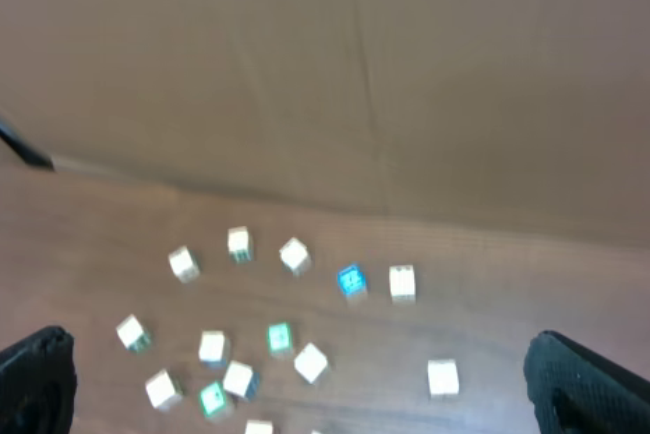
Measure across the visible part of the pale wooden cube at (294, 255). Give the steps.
True size ≈ 4.7 cm
Endpoints: (284, 245), (308, 269)
Size in the image = √((308 - 284)² + (269 - 245)²) = 34 px
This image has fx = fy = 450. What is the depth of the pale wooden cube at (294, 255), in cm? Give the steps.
Depth = focal length · true size / size in the image = 450 · 4.7 / 34 = 62.2 cm
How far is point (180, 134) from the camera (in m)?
0.707
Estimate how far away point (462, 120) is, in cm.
47.8
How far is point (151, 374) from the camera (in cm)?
60.9
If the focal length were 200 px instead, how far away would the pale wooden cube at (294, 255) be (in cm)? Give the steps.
Depth = focal length · true size / size in the image = 200 · 4.7 / 34 = 27.6 cm
